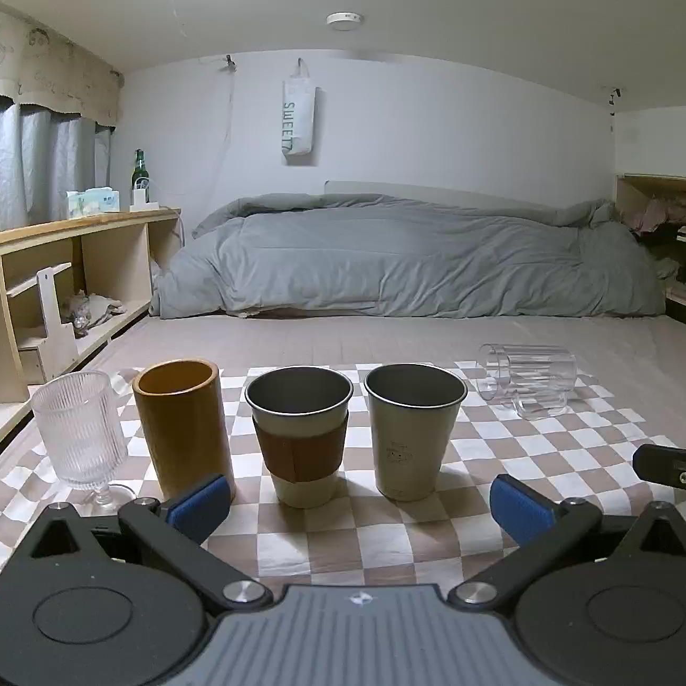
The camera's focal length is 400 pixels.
### What's the plain steel cup located at (412, 444)'s width (m)? Round it.
approximately 0.07 m

### Give an estimate of the overall length of the plain steel cup located at (412, 444). In m, please. Round it.
approximately 0.12 m

### Looking at this photo, is the grey duvet located at (288, 253) or the checkered cloth located at (362, 536) farther from where the picture was taken?
the grey duvet

### How far does the plain steel cup located at (412, 444) lie from the point of view of this shot (m)? Round it.
approximately 0.31 m

